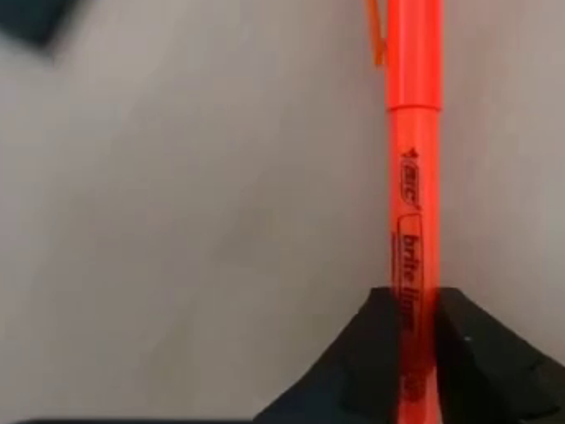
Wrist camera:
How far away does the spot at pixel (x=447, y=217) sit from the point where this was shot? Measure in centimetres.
11.7 centimetres
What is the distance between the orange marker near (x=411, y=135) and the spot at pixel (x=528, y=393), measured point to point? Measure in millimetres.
57 millimetres
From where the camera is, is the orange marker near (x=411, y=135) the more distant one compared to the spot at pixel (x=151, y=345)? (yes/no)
No
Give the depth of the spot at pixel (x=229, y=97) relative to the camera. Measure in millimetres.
133 millimetres
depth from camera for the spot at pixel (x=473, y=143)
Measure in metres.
0.117 metres
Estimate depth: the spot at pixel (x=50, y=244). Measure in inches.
5.5 inches
